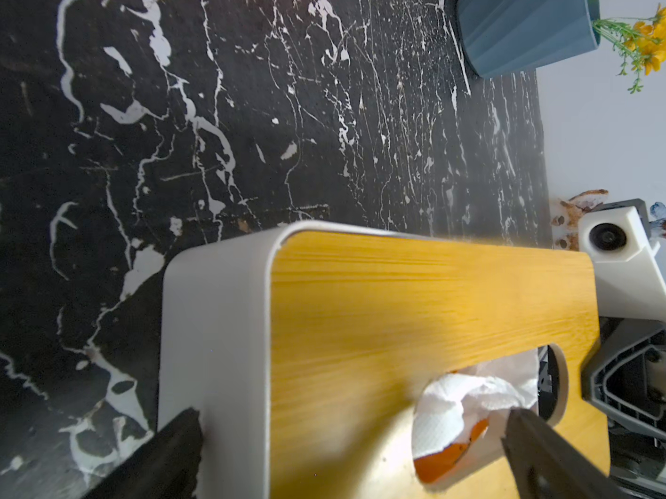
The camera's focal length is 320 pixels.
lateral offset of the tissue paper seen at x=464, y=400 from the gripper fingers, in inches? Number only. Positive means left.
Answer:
-1.6
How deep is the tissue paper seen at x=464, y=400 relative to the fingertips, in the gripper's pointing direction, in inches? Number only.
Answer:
0.9
